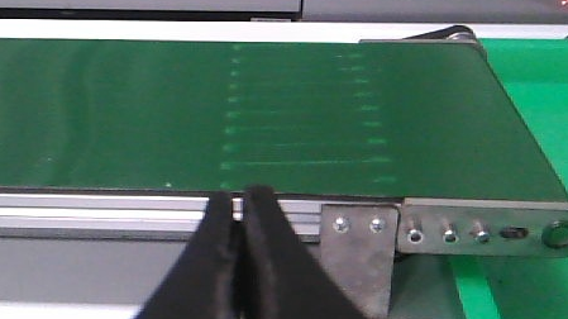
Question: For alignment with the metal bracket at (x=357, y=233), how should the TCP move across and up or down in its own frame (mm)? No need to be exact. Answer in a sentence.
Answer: Move 50 mm right and 95 mm down.

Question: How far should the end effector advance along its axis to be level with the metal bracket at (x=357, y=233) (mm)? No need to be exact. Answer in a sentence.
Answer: The metal bracket at (x=357, y=233) is 137 mm ahead.

